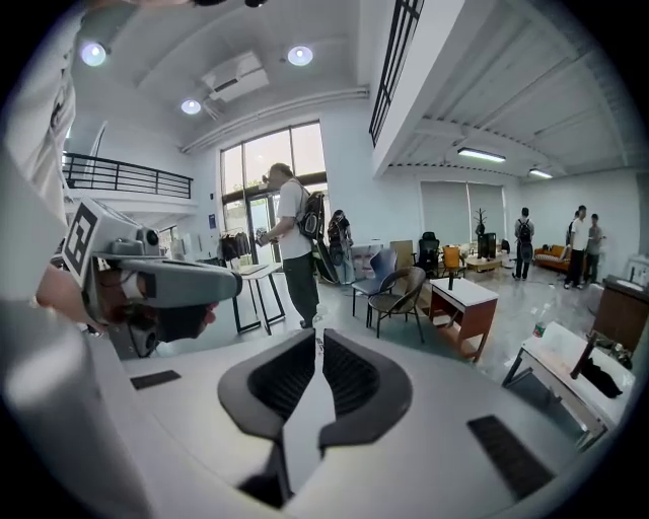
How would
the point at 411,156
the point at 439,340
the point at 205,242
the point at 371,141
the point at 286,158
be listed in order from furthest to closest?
the point at 205,242 > the point at 286,158 > the point at 371,141 > the point at 411,156 > the point at 439,340

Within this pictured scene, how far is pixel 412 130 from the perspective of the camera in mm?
1535

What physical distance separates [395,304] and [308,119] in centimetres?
508.3

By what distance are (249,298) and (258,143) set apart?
469.0 centimetres

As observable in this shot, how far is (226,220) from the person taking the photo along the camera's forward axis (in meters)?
4.67

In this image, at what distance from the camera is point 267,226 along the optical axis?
178.02 inches

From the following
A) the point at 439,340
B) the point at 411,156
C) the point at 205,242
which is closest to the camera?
the point at 439,340

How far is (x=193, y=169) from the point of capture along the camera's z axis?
419.8 centimetres

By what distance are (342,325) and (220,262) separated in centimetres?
451.8

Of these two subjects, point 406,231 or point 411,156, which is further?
point 406,231

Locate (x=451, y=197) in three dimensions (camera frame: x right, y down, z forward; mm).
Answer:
(3685, -1668, 3449)

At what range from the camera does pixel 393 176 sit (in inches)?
139.42

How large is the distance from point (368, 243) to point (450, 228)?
2584mm

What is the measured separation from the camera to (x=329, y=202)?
4.09m

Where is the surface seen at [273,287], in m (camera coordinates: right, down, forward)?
(-0.665, 0.431, 2.003)

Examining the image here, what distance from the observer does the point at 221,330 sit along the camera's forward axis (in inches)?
69.76

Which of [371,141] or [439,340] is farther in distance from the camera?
[371,141]

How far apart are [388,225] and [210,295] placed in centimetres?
414.3

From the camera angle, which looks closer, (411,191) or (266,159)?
(411,191)

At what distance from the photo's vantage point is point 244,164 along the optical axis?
4.25 metres

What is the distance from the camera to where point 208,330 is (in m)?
1.76

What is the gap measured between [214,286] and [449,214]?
5.17 meters

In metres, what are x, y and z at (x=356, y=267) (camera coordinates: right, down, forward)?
(0.811, 0.273, 3.589)
